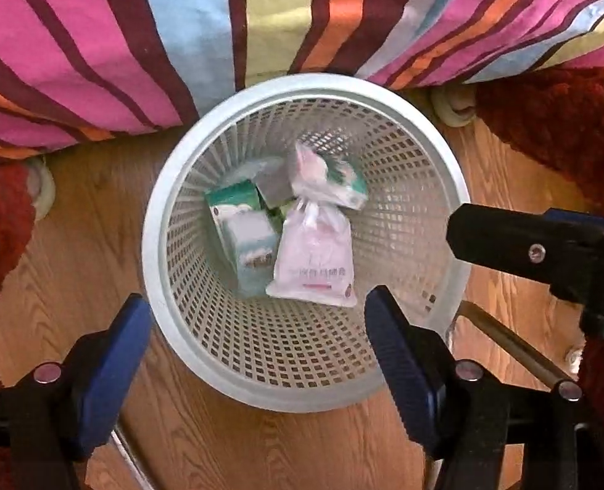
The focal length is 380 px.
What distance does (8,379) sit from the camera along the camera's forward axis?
1.403ft

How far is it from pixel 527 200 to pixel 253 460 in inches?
24.56

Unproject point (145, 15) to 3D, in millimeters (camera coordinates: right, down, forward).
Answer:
(-58, -87, 117)

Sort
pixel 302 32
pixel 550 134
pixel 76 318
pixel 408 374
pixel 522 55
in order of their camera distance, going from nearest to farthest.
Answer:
pixel 408 374
pixel 302 32
pixel 522 55
pixel 550 134
pixel 76 318

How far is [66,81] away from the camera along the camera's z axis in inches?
5.52

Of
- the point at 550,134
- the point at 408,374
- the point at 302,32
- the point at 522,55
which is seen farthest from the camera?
the point at 550,134

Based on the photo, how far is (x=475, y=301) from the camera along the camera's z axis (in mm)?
588

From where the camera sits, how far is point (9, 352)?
422 millimetres

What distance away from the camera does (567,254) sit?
78mm

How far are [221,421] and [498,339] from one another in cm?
39.7

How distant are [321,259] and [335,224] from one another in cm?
3.5

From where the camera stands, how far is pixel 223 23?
0.448 feet

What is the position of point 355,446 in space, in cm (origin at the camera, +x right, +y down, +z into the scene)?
(9.7, 34.2, 57.7)

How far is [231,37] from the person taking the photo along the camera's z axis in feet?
0.492

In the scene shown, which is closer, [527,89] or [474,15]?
[474,15]

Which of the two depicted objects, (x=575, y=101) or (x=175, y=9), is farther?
(x=575, y=101)

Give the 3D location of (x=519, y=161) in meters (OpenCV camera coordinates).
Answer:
(0.375, -0.130, 0.563)

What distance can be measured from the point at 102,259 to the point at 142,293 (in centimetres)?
6.9

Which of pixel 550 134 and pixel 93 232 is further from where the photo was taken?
pixel 93 232

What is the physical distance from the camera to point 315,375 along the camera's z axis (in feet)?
0.995

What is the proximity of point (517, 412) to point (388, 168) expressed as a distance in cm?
28.9

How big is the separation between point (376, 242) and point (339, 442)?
0.363 meters

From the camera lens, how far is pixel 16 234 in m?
0.258
